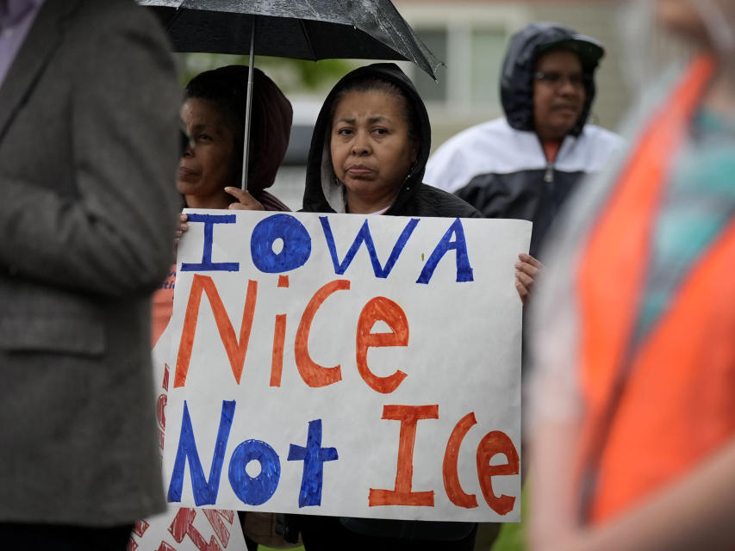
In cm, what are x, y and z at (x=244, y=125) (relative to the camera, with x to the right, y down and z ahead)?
(-42, -51, 810)

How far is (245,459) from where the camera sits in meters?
6.71

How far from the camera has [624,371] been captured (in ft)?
8.17

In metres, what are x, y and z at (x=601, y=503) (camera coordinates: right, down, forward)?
(0.25, 0.24, 2.52)

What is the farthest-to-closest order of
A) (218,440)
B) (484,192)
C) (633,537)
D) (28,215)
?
(484,192) → (218,440) → (28,215) → (633,537)

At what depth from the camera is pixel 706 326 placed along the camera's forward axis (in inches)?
92.9

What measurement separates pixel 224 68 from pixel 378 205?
1.12 m

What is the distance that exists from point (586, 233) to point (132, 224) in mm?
1332

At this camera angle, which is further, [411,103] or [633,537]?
[411,103]

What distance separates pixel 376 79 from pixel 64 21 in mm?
3439

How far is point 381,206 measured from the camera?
7336mm

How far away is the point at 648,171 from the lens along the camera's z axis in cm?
262

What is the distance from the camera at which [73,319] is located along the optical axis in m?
3.87

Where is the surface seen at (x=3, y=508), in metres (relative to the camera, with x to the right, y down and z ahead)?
(-0.59, 0.38, 3.88)

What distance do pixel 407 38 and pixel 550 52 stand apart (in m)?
3.29

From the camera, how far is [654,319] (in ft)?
8.01

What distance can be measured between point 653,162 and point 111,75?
57.2 inches

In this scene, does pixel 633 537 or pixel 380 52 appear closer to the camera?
pixel 633 537

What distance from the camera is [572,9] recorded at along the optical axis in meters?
43.1

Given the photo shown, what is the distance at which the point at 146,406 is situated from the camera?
13.5 ft

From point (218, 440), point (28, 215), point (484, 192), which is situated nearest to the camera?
point (28, 215)

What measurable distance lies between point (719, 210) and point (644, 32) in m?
0.34

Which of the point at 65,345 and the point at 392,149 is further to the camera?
the point at 392,149
